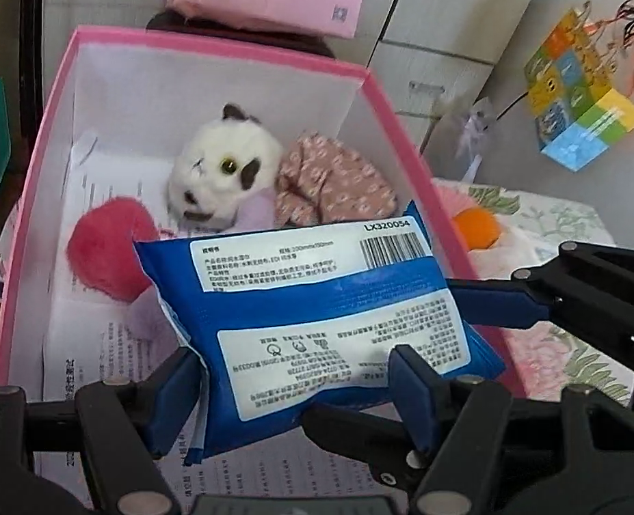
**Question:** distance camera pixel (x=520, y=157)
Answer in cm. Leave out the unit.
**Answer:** 111.3

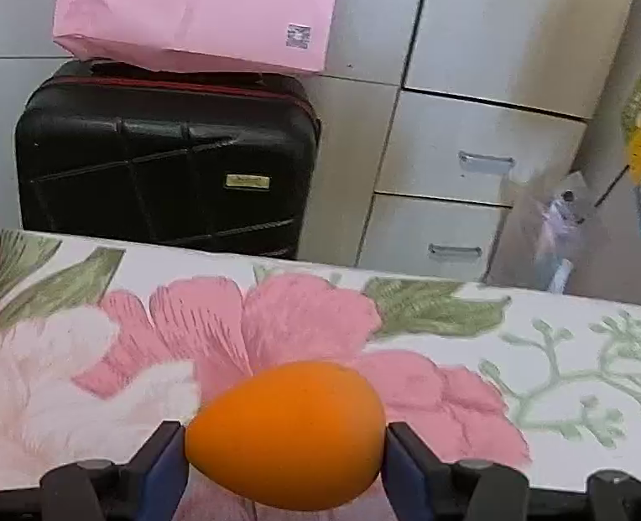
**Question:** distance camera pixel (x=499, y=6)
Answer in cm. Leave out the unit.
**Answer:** 83.9

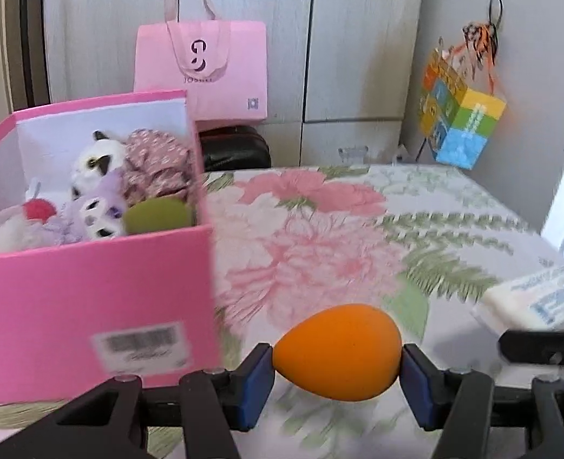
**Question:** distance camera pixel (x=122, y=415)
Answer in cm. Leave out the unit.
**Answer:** 7.8

